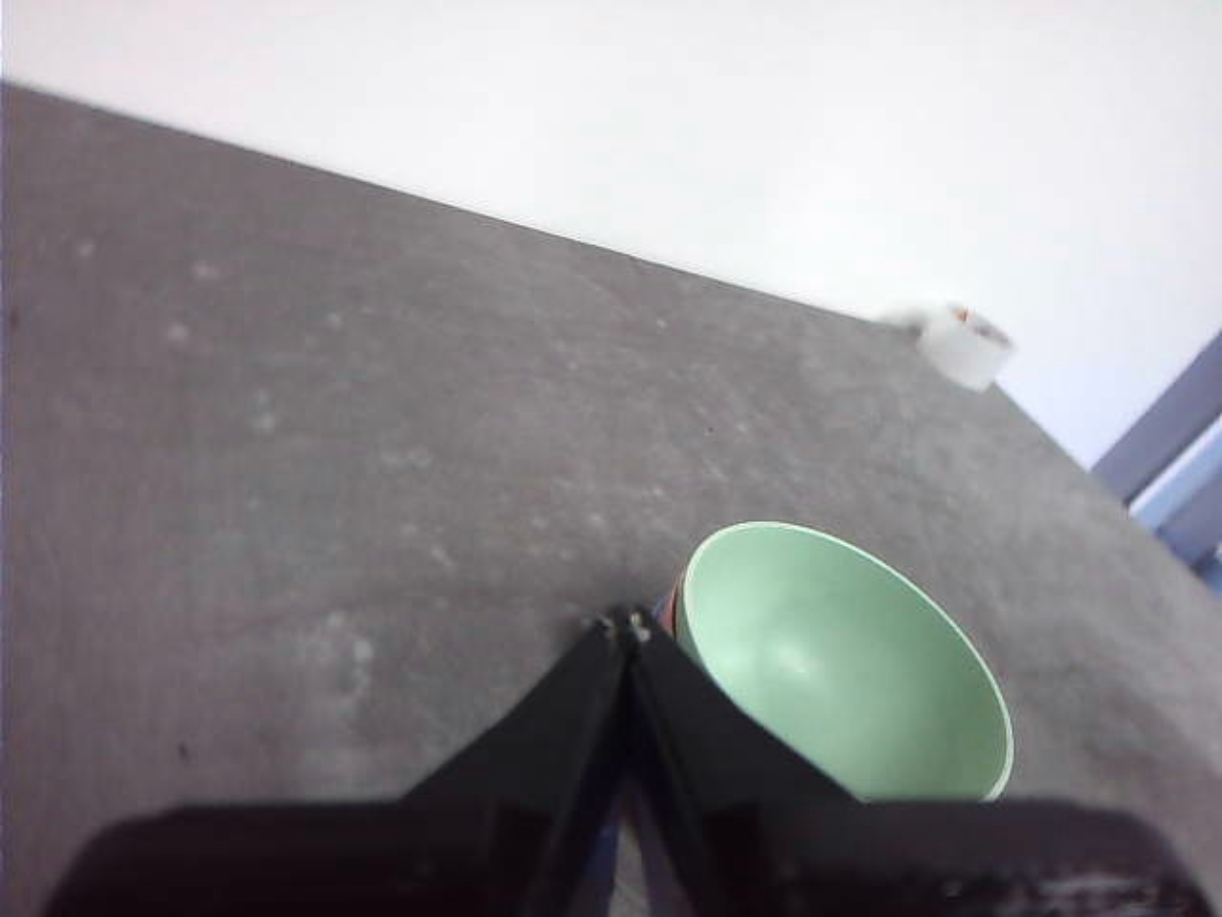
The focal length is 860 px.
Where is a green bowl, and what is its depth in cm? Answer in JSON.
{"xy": [816, 639], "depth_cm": 44.1}
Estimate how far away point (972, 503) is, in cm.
82.6
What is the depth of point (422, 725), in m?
0.374
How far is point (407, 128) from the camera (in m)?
0.742
